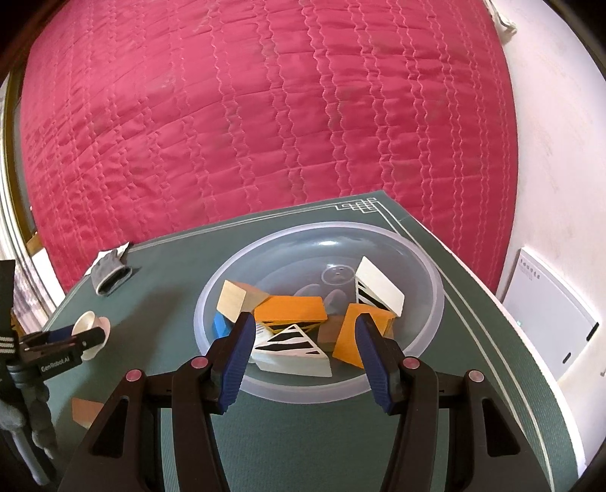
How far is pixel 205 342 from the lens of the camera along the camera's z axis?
160 mm

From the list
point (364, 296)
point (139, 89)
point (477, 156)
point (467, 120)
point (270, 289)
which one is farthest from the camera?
point (477, 156)

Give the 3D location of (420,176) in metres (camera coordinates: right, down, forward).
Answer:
(0.263, -0.180, 0.459)

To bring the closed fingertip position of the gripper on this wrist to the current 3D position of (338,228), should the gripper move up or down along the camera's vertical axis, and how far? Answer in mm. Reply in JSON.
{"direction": "up", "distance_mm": 70}

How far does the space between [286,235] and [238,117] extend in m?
0.290

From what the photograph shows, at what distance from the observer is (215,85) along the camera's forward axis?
349 millimetres

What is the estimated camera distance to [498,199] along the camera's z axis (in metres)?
0.477

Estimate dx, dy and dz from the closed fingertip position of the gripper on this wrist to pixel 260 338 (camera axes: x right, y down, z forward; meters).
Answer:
(-0.034, 0.027, 0.042)

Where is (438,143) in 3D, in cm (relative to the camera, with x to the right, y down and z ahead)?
(30.5, -25.5, 42.1)

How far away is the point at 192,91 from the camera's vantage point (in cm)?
34.9

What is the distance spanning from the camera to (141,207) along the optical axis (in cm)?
45.9

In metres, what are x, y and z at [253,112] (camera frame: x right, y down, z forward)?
(-0.099, -0.281, 0.390)

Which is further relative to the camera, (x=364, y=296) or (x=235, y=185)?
(x=235, y=185)

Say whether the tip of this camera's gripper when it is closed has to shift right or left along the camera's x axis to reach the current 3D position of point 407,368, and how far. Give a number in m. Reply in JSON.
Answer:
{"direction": "right", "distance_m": 0.036}

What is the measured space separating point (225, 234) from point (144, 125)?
334 mm

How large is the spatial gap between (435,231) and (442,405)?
55.0cm

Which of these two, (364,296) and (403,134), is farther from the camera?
(403,134)

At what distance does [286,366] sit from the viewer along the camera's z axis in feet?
0.496

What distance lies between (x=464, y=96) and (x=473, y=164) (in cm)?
17.5

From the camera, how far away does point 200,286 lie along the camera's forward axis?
28.9 cm

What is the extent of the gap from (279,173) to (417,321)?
39.5cm

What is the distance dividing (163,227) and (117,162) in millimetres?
217

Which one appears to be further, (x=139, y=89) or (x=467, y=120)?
(x=467, y=120)

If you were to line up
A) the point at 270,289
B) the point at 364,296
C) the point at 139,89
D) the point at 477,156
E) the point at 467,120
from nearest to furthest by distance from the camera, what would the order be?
the point at 364,296 → the point at 270,289 → the point at 139,89 → the point at 467,120 → the point at 477,156

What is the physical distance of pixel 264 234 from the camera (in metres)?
0.385

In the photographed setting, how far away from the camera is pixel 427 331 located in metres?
0.134

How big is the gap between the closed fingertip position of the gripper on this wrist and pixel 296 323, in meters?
0.050
